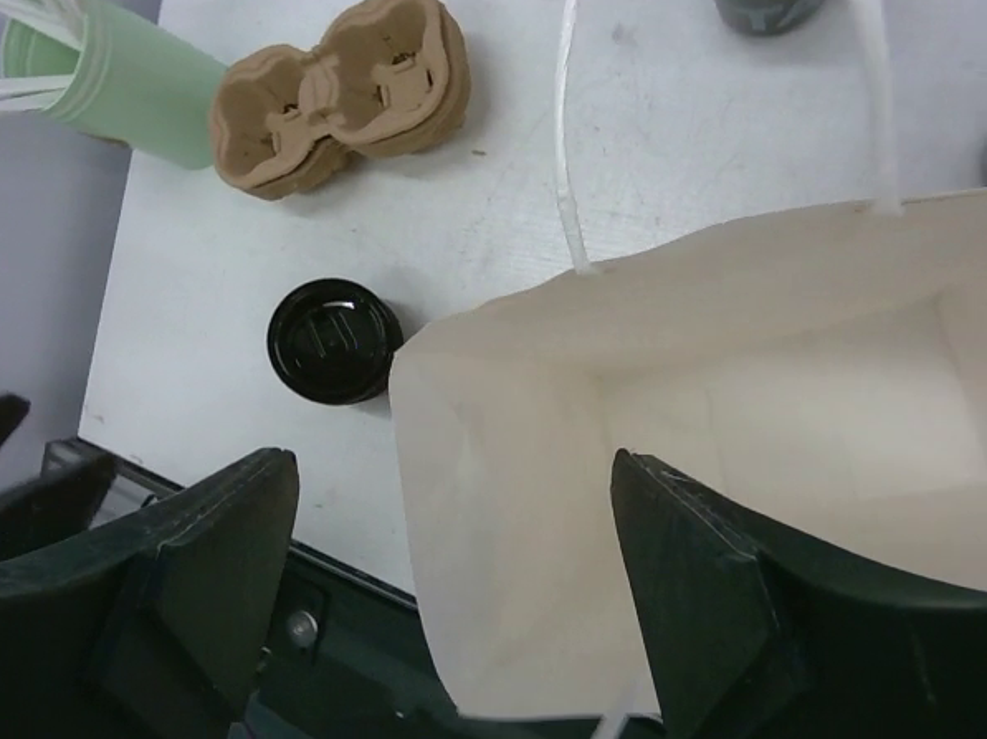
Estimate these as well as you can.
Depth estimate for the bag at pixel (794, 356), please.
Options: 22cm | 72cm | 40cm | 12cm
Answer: 40cm
